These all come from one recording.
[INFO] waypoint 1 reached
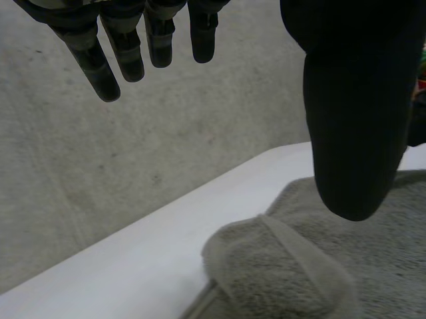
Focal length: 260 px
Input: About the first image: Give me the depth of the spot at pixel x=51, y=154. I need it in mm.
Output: 541 millimetres.
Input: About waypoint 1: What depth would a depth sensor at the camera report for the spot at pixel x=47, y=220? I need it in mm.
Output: 527 millimetres.
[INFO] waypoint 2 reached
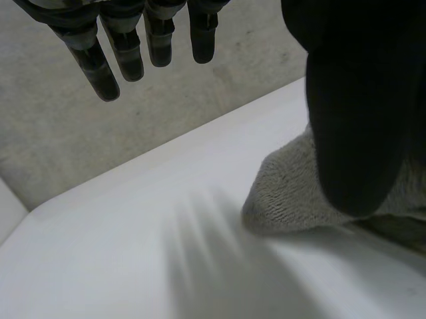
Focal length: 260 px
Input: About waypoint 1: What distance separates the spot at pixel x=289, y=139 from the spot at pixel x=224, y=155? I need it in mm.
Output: 315 millimetres.
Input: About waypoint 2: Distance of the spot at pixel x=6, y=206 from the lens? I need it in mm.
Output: 584 millimetres.
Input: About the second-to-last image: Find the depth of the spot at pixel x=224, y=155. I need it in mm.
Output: 806 millimetres.
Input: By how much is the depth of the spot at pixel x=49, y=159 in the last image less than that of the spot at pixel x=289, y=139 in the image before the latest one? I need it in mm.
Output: 349 millimetres.
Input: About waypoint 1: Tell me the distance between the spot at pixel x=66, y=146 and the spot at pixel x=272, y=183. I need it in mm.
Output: 451 millimetres.
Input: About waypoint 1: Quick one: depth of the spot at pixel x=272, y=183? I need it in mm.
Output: 565 millimetres.
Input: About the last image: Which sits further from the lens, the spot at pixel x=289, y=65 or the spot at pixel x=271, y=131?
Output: The spot at pixel x=289, y=65.
